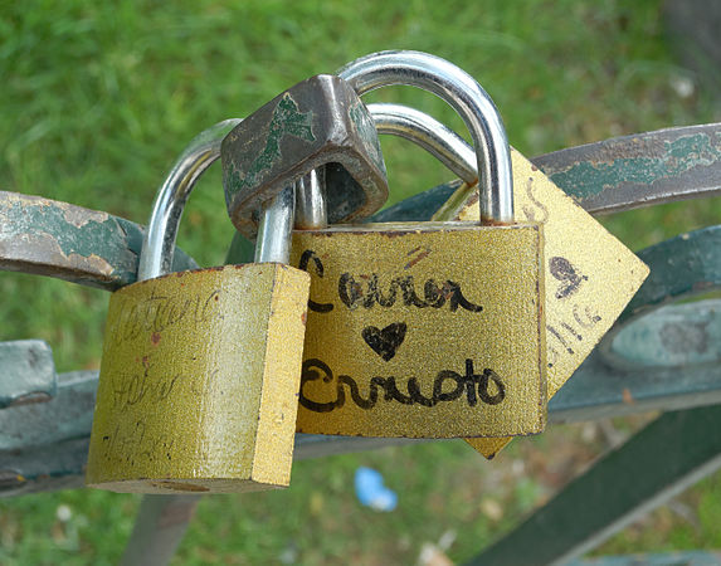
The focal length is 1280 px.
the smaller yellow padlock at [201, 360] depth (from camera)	22.0 centimetres
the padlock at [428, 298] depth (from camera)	22.8 centimetres
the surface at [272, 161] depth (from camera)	21.5 centimetres
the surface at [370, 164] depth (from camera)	21.9 centimetres
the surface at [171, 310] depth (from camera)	22.7 centimetres
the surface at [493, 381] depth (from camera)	22.7 centimetres
